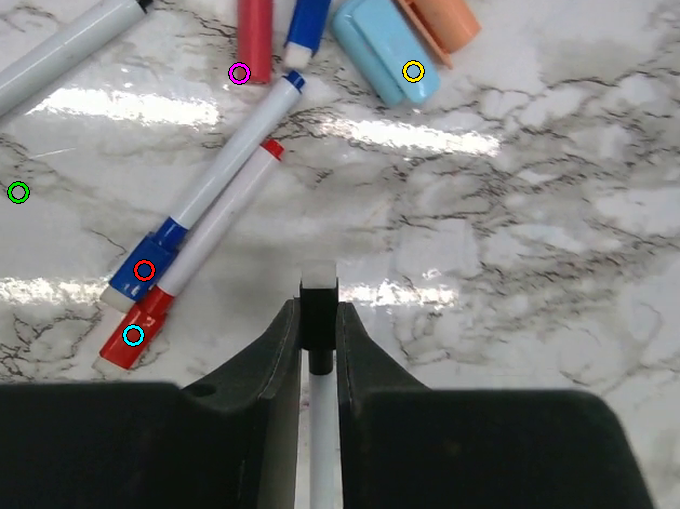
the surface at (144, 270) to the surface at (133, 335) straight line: 1.0 inches
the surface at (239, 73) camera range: 6.1 inches
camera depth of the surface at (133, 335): 6.3 inches
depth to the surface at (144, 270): 6.1 inches
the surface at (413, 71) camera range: 6.2 inches
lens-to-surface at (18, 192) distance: 5.9 inches
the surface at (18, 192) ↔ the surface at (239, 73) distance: 3.5 inches
